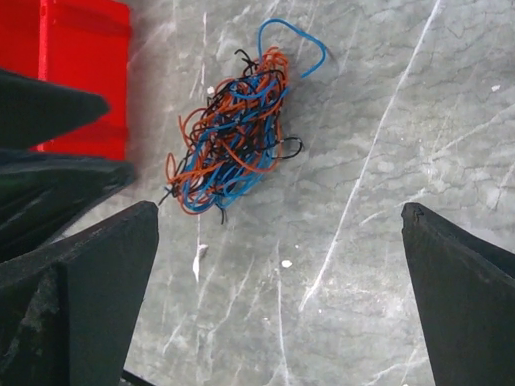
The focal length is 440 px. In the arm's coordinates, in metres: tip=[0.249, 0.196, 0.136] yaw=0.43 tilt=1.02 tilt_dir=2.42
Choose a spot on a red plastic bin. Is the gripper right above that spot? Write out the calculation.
Red plastic bin: at (54, 33)
Spot straight below the gripper: (406, 191)
Offset right in the image ≈ -0.240 m
Offset up in the image ≈ 0.115 m
Image right, in the arm's axes = (cos(yaw), sin(yaw)) = (cos(0.43), sin(0.43)) = (0.909, 0.417)
Image up, in the arm's axes = (-sin(yaw), cos(yaw)) = (-0.417, 0.909)
Move = offset right · image right + offset up · image up = -0.240 · (0.909, 0.417) + 0.115 · (-0.417, 0.909) = (-0.266, 0.004) m
Goal = tip + move = (0.249, 0.196) + (-0.266, 0.004) = (-0.017, 0.200) m
Distance to move = √((-0.266)² + 0.004²) = 0.266 m
Lined up (within 0.02 m)? 0.266 ≥ 0.02, so no
